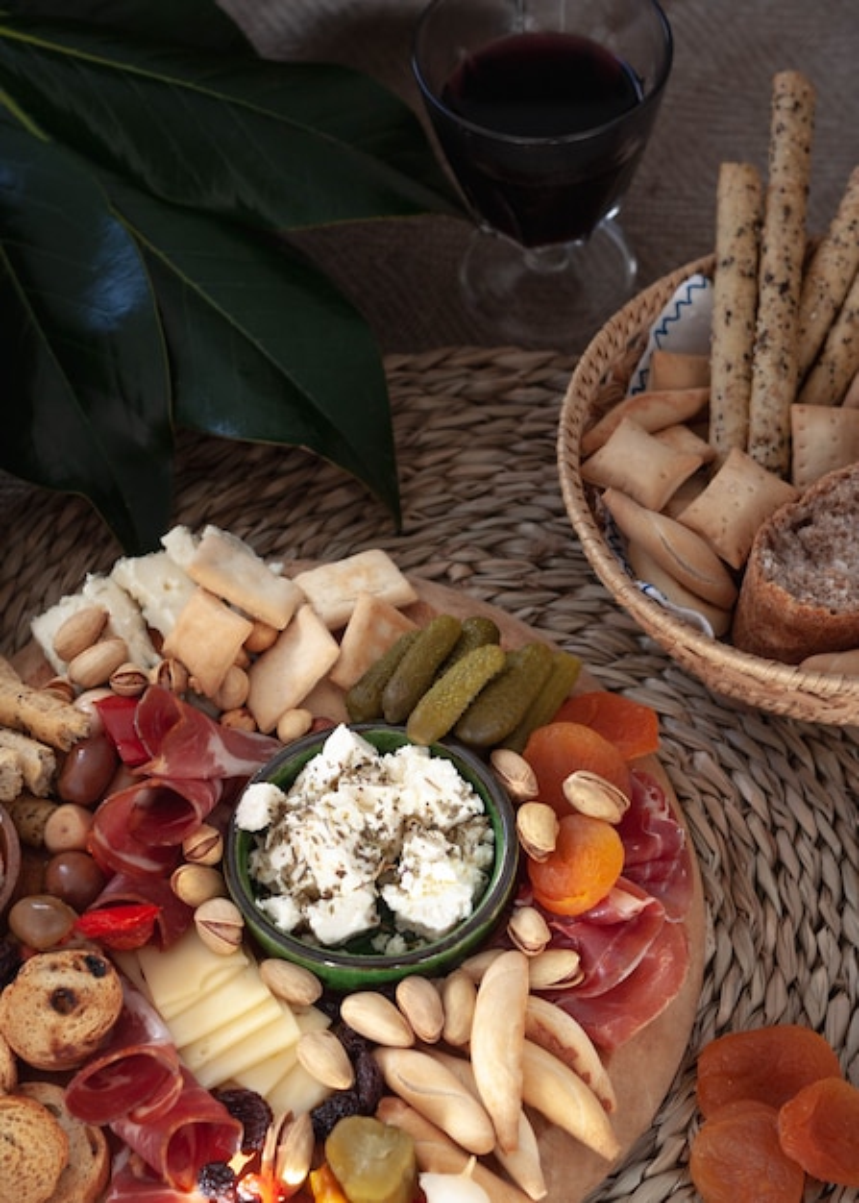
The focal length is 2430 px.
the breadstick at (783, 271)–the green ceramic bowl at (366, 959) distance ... 289 mm
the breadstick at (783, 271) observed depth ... 851 mm
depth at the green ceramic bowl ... 738 mm
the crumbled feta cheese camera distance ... 759 mm
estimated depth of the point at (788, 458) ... 848 mm
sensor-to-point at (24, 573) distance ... 933 mm
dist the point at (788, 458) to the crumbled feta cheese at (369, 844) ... 211 mm
